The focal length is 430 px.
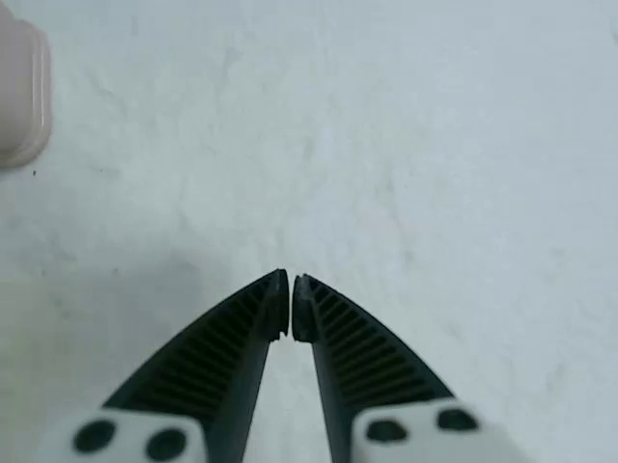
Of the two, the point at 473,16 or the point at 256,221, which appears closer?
the point at 256,221

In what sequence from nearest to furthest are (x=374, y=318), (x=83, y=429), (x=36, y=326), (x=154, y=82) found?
(x=83, y=429), (x=374, y=318), (x=36, y=326), (x=154, y=82)

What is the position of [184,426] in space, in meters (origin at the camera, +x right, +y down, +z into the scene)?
(-0.021, 0.032, 0.071)

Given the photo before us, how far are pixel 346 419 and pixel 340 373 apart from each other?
0.043 ft

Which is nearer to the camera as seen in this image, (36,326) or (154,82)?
(36,326)

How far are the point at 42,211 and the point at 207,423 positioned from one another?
0.165 meters

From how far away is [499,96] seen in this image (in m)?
0.219

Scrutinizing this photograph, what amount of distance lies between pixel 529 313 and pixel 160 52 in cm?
21.5

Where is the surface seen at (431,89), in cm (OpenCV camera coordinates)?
(5.7, -7.1, 21.8)

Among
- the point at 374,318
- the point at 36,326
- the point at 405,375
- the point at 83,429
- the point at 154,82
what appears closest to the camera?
the point at 83,429

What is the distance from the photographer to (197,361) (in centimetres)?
9.5

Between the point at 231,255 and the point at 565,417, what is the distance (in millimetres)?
162

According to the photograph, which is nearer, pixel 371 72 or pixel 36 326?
pixel 36 326

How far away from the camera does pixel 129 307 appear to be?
0.623 feet

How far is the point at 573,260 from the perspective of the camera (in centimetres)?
20.3

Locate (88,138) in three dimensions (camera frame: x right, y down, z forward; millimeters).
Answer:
(-107, -44, 205)

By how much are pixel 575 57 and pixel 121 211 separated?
238 millimetres

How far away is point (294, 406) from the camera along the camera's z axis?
0.185m

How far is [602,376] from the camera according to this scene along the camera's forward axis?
0.193m

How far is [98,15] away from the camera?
219mm

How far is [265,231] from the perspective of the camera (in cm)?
19.9

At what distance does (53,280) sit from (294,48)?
156 millimetres

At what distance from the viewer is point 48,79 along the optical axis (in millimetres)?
210
